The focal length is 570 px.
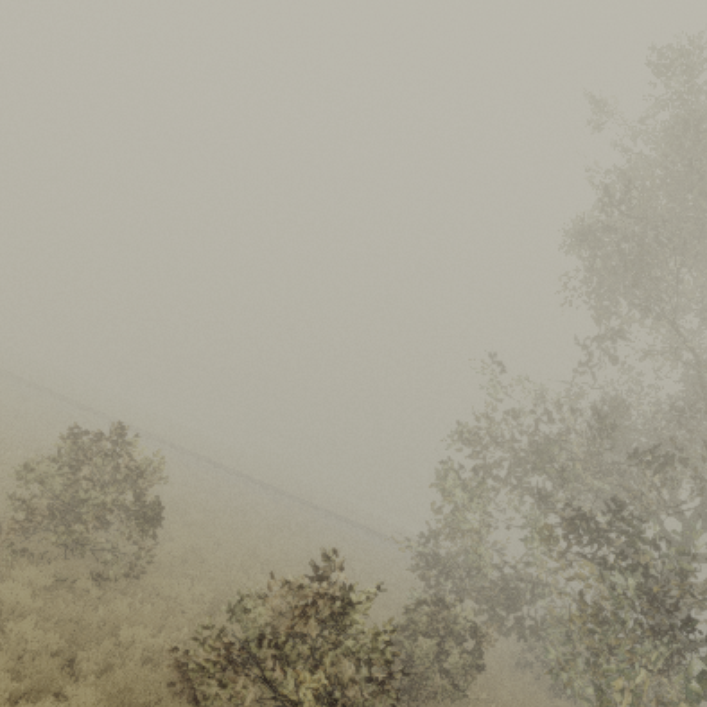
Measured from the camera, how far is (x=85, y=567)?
496 inches

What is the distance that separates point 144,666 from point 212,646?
2741 mm

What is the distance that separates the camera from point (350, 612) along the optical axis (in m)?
7.82

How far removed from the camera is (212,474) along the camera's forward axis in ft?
111

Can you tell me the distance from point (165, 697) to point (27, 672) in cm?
188

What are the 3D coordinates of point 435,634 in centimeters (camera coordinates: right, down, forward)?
(184, 629, 1206)

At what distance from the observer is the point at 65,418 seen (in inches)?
1249

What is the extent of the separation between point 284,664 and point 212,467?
29282 millimetres

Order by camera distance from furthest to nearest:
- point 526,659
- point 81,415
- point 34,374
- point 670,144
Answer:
point 34,374
point 81,415
point 526,659
point 670,144

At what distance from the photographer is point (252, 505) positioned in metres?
29.5

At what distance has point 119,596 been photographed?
1182 cm

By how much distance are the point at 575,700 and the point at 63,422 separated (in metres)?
25.6

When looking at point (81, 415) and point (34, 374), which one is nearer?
point (81, 415)

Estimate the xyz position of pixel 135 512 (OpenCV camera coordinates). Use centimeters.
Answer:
(-438, 333, 1196)

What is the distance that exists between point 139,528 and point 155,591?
1.48 metres

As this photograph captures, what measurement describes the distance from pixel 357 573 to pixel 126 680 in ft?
57.1

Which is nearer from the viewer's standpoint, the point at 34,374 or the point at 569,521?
the point at 569,521

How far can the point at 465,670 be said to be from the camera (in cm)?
1241

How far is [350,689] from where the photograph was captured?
8.14 meters

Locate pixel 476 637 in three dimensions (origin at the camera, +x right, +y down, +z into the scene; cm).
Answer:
(272, 628, 1181)

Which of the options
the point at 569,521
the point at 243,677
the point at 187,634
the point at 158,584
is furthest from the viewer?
the point at 158,584

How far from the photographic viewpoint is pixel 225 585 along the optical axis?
14.8 meters
